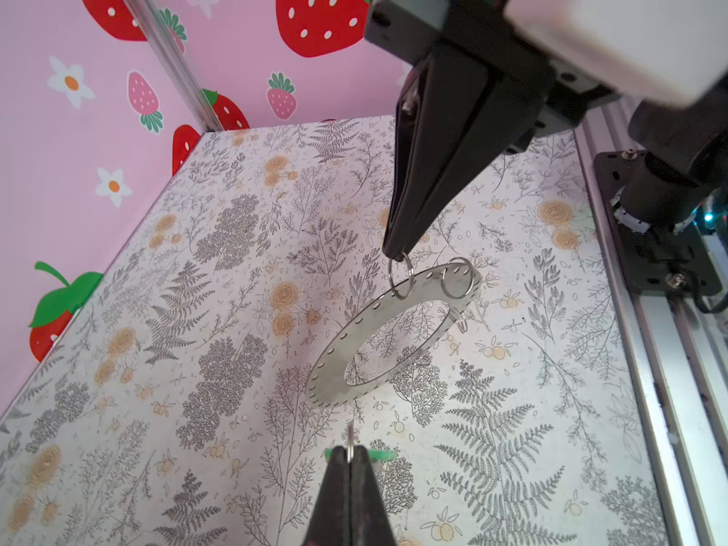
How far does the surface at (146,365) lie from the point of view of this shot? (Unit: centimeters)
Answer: From where the picture was taken, the surface at (146,365) is about 37.9 cm away.
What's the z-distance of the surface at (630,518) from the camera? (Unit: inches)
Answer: In this image, the depth of the surface at (630,518) is roughly 9.1 in.
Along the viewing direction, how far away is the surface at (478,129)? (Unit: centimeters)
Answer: Measured from the camera, the surface at (478,129) is 12.2 cm away.
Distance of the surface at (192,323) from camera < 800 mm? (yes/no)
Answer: yes
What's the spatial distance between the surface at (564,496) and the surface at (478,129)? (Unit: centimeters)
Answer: The segment joining the surface at (564,496) and the surface at (478,129) has a length of 27.4 cm.
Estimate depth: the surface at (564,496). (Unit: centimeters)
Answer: The distance from the camera to the surface at (564,496) is 24.2 cm.
